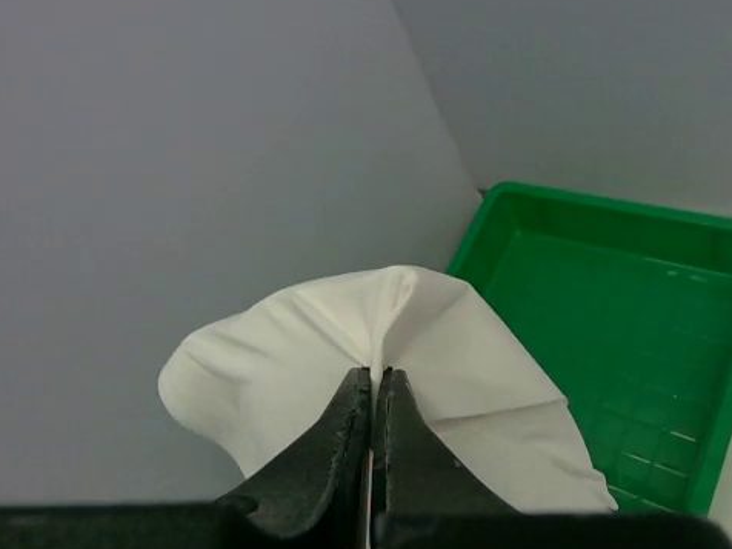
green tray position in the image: (628, 319)
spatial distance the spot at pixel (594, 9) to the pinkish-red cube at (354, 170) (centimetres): pinkish-red cube not visible
